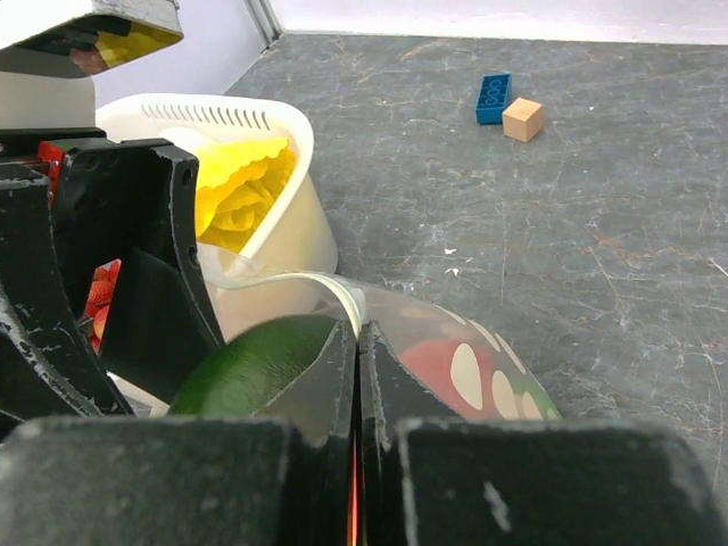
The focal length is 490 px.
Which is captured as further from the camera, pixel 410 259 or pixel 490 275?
pixel 410 259

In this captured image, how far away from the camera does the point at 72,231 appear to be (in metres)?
0.159

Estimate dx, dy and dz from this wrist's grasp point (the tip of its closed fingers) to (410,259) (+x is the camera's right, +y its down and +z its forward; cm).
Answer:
(4.6, -3.0, 32.5)

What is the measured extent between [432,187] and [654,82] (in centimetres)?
26.1

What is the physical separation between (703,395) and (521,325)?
0.425 ft

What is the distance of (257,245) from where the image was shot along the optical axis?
13.50 inches

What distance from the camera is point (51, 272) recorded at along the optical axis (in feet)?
0.417

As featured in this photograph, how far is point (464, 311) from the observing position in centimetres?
42.3

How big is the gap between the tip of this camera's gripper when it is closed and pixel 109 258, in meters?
0.102

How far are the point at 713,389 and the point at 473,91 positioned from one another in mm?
419

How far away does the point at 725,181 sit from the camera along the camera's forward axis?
423 mm

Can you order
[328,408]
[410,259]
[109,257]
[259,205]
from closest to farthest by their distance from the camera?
[328,408] < [109,257] < [259,205] < [410,259]

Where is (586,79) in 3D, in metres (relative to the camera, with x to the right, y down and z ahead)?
(0.253, -0.220, 0.555)

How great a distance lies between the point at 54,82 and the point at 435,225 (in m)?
0.382

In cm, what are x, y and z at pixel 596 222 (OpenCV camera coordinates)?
(20.7, -4.5, 43.6)

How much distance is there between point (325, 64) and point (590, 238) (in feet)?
1.653

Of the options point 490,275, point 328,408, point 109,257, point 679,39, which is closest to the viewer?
point 328,408

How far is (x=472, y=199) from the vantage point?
497 mm

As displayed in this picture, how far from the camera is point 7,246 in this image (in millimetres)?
115

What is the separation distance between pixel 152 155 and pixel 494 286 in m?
0.318

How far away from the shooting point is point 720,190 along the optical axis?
0.418 m

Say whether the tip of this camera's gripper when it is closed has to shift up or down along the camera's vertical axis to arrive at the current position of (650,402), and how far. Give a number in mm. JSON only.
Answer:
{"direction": "down", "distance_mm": 72}

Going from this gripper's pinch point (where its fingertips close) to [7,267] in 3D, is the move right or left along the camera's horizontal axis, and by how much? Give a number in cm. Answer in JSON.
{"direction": "left", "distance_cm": 8.3}

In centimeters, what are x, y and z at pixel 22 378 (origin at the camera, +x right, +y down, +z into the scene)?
(-9.7, 3.0, 13.8)

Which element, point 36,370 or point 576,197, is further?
point 576,197

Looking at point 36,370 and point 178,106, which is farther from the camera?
point 178,106

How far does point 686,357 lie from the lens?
34.6cm
